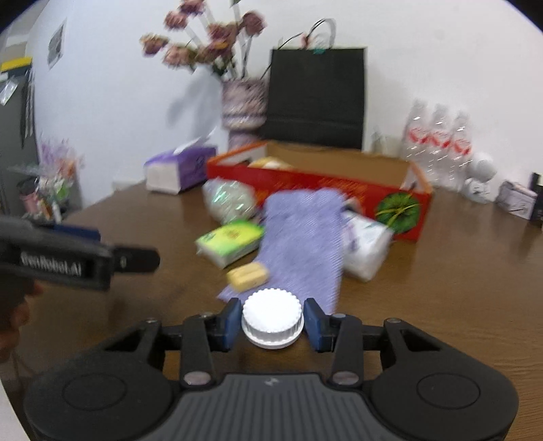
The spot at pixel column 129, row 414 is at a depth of 38 millimetres.
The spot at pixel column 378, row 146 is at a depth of 599 millimetres.
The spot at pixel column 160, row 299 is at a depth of 215 millimetres.
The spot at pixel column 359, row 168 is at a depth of 496 millimetres.
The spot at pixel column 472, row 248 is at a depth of 297 millimetres.
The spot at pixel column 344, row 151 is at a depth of 492 millimetres.
